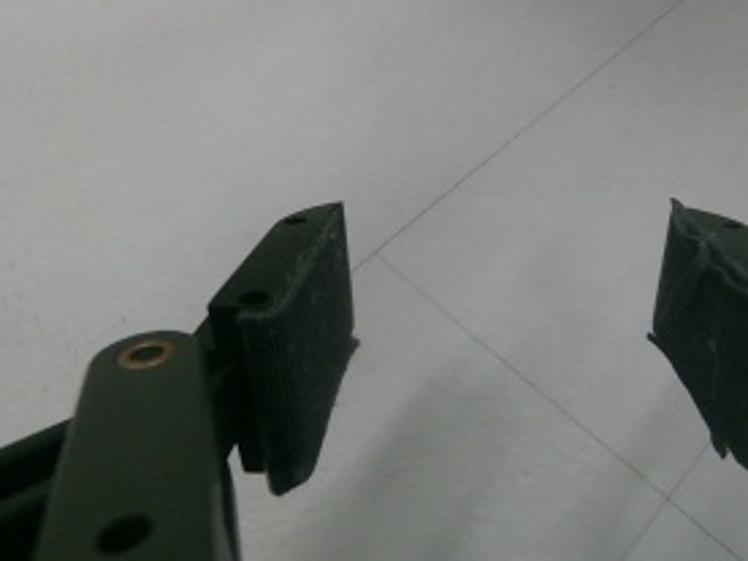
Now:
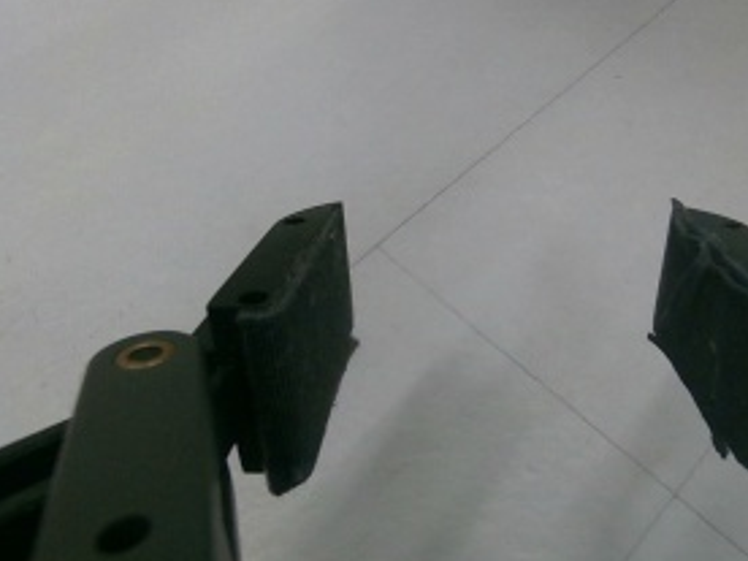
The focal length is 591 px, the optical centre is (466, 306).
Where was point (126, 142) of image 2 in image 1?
[128, 150]
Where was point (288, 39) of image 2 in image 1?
[288, 48]
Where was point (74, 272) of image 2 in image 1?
[76, 278]
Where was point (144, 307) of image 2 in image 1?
[146, 313]
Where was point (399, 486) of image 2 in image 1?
[396, 490]
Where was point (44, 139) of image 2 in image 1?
[48, 147]
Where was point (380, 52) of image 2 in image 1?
[379, 62]
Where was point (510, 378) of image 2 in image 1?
[506, 383]
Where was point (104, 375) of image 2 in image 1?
on the gripper
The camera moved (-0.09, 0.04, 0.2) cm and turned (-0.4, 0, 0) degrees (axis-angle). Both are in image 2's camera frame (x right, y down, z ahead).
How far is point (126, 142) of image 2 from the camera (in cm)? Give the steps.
Same point in image 1: (128, 150)
Lens distortion: small
Corrected for the turn = (128, 150) rotated by (0.4, 0, 0) degrees = (127, 146)
Shift in y = 146 - 142 = 4 px, too small to triangulate
Depth ~ 17.6 cm
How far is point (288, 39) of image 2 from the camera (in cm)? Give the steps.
Same point in image 1: (288, 48)
Lens distortion: small
Corrected for the turn = (288, 48) rotated by (0.4, 0, 0) degrees = (287, 43)
Shift in y = 43 - 39 = 4 px, too small to triangulate
Depth ~ 19.6 cm
